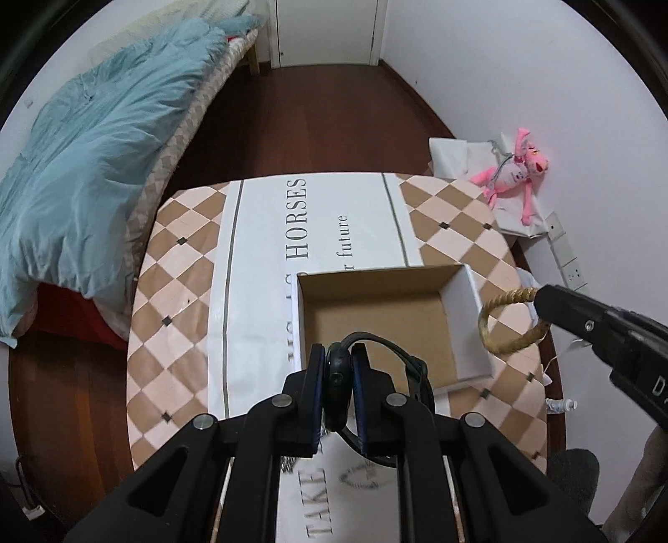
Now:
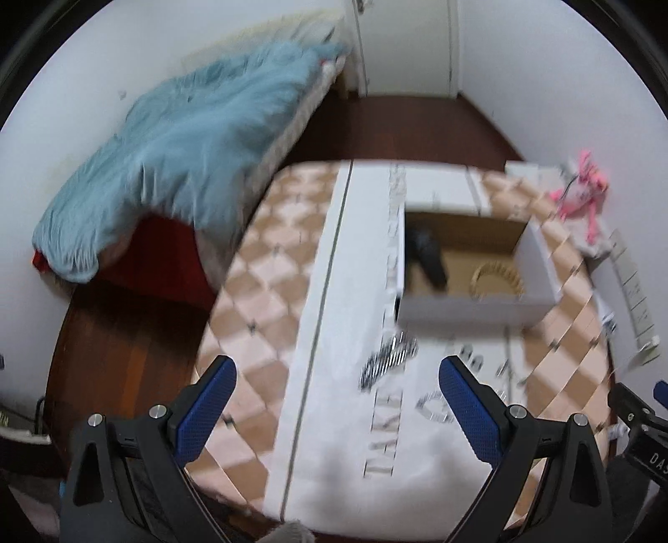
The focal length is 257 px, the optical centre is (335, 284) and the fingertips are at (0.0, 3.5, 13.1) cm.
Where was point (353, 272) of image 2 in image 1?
[250, 342]
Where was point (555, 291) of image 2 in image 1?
[492, 365]
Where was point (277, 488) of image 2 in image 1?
out of view
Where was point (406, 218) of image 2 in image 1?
[303, 286]
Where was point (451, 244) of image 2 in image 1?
[363, 297]
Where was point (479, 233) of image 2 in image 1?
[398, 282]
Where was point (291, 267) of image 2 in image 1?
[185, 341]
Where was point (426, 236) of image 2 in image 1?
[329, 305]
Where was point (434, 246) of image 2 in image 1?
[340, 309]
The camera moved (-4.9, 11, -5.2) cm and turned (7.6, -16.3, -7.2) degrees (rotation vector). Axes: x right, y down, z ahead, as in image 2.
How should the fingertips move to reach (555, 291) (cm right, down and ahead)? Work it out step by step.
Match in image 1: (492, 365)
Lens distortion: too large to triangulate
Depth by eye: about 19.6 cm
Right of the camera: about 23.2 cm
Down from the camera: about 0.8 cm
From the fingertips = (right, down, depth) - fingertips = (23.2, 0.8, 19.6) - (0.0, 3.5, 13.1) = (23.2, -2.7, 6.5) cm
If I closed now, would that point be between the fingertips? no
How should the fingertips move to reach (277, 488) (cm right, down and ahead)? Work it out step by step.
Match in image 1: out of view, so can't triangulate
Depth by eye: about 20.0 cm
Right of the camera: about -6.0 cm
Down from the camera: about 21.2 cm
From the fingertips = (right, down, depth) - fingertips = (-6.0, 21.2, 20.0) - (0.0, 3.5, 13.1) = (-6.0, 17.7, 6.9) cm
If I closed now, would that point be between the fingertips? no
